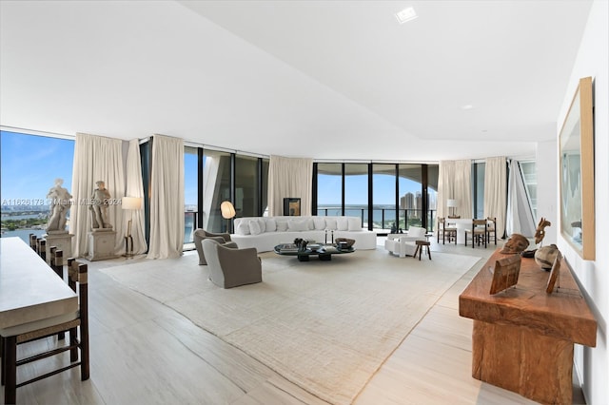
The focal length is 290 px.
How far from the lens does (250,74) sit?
325 cm

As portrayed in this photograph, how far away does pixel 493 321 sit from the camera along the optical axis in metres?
1.75

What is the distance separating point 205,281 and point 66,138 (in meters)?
4.98

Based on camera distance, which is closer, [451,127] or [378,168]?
[451,127]

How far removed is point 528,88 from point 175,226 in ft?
22.3

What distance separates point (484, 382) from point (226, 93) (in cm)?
404

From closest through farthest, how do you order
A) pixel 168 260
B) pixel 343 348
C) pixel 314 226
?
1. pixel 343 348
2. pixel 168 260
3. pixel 314 226

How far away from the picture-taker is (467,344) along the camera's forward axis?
259 centimetres

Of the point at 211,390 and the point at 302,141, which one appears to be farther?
the point at 302,141

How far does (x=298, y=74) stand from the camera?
321cm

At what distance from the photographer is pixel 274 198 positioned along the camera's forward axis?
963cm

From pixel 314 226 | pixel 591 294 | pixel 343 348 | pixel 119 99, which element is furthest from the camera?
pixel 314 226

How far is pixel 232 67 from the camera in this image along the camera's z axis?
3.10 meters

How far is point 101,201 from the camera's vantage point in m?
6.21

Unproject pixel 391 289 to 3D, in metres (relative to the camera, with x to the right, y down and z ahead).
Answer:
(1.27, 1.27, 4.20)

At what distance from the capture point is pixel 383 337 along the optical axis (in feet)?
8.93

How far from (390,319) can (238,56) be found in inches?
125

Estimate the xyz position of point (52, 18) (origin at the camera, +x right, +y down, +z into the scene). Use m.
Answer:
(-2.00, -1.47, 2.29)

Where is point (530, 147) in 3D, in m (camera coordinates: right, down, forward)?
(6.01, -1.46, 7.64)

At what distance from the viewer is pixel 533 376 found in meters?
1.82

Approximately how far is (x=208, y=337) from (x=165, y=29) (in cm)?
277

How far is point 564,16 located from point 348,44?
4.47 feet

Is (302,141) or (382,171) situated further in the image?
(382,171)
